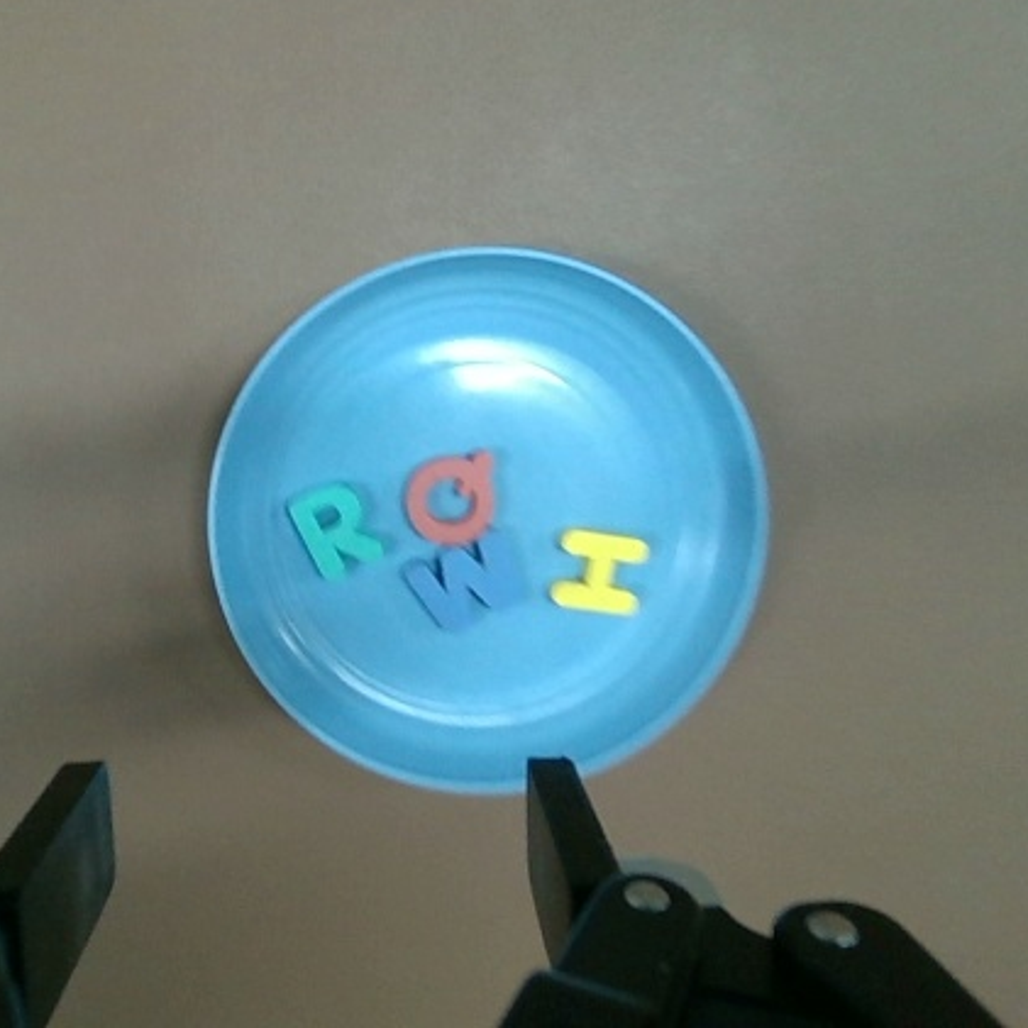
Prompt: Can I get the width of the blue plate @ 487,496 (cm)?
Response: approximately 19.6 centimeters

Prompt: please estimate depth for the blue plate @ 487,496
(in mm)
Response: approximately 348 millimeters

